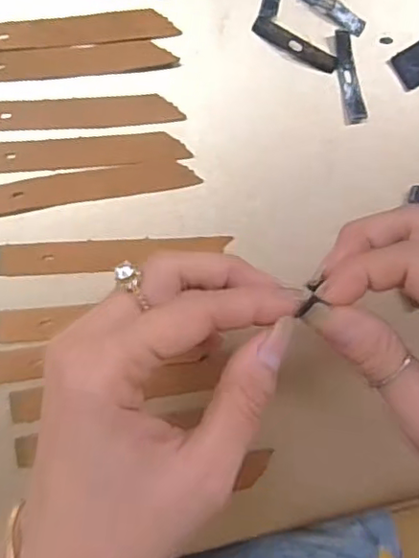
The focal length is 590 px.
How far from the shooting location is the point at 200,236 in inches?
12.98

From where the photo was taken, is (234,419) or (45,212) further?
(45,212)

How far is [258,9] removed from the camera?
32.1cm

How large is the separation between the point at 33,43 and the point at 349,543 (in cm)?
39.2

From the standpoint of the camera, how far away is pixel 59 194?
1.045 ft

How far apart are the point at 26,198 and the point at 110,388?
164mm

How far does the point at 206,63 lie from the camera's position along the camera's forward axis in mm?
320

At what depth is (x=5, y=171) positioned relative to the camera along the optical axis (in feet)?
1.037

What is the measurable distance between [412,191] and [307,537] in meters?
0.261

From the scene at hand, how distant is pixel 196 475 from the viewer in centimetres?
20.0

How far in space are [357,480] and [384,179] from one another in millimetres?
170

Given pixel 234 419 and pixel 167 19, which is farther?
pixel 167 19

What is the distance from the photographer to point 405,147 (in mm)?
331

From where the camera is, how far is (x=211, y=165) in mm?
325

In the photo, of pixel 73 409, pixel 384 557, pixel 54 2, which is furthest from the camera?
pixel 384 557

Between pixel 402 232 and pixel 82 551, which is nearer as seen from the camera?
pixel 82 551

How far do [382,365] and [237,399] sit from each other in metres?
0.059

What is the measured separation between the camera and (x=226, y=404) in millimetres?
204

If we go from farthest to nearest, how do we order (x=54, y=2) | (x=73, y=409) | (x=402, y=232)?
(x=54, y=2) → (x=402, y=232) → (x=73, y=409)

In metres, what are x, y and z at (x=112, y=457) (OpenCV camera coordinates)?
(-0.030, 0.054, 0.195)

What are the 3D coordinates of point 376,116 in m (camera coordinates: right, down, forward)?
(0.095, -0.093, 0.329)

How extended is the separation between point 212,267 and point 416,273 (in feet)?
0.239

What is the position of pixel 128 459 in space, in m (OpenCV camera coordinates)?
(-0.025, 0.055, 0.196)
